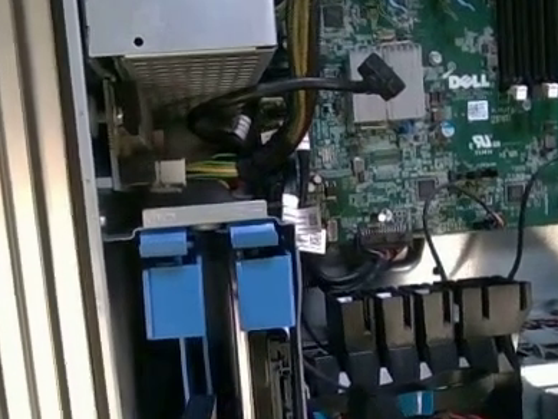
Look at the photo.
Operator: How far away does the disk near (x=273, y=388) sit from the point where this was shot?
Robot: 213 millimetres
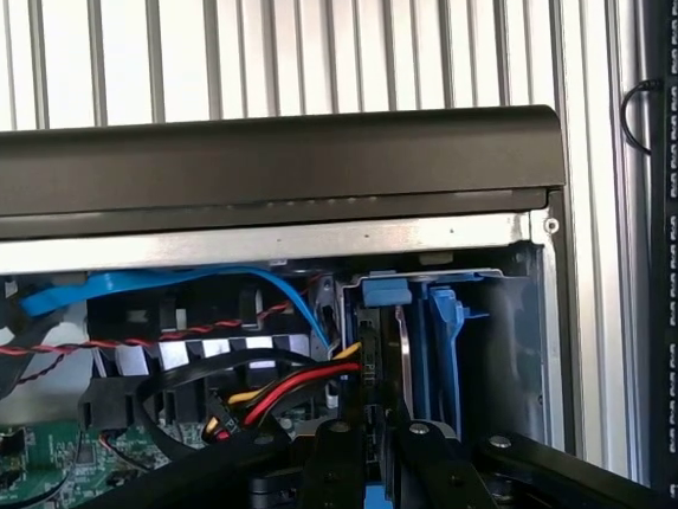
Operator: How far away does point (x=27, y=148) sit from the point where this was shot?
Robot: 148 millimetres
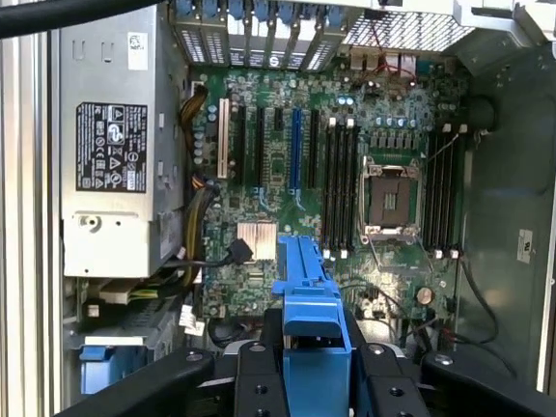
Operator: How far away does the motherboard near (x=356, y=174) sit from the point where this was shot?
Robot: 444 millimetres
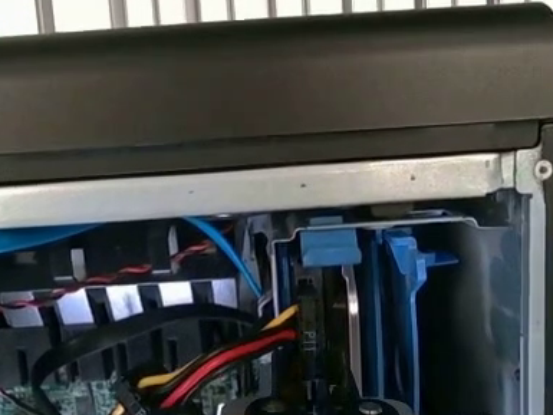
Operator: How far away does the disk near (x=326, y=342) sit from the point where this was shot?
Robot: 170 millimetres
